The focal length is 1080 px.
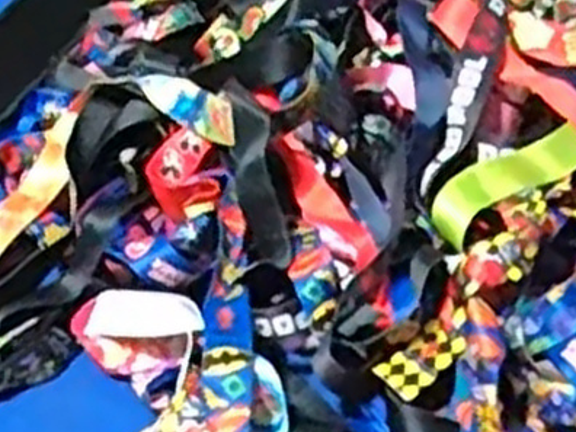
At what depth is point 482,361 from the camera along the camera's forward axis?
0.44 meters

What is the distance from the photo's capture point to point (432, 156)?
0.52 m

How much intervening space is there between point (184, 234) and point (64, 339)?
88mm

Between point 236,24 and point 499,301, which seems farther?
point 236,24

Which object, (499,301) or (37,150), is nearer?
(499,301)

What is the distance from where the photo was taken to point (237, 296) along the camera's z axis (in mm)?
481

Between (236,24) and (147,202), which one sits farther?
(236,24)

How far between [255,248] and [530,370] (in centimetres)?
13.0

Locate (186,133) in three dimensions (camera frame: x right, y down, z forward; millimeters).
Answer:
(-50, -41, 531)

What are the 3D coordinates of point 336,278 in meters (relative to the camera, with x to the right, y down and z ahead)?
(0.021, 0.028, 0.479)

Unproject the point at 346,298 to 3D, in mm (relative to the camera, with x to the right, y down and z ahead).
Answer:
(25, 35, 461)

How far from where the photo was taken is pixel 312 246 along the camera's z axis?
1.592 ft

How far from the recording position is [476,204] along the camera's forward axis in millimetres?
493

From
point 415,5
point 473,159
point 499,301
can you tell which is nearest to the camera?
point 499,301

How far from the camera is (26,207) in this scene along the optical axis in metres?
0.55

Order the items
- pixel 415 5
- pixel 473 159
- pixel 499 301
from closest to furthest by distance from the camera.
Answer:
pixel 499 301, pixel 473 159, pixel 415 5

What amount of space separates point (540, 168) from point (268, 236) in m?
0.13

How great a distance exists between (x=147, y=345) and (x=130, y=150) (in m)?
0.12

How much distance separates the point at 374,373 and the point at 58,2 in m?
0.41

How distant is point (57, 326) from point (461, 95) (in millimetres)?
223

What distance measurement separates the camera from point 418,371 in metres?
0.45

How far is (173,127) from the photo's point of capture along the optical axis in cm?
54.0

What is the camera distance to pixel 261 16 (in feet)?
1.89
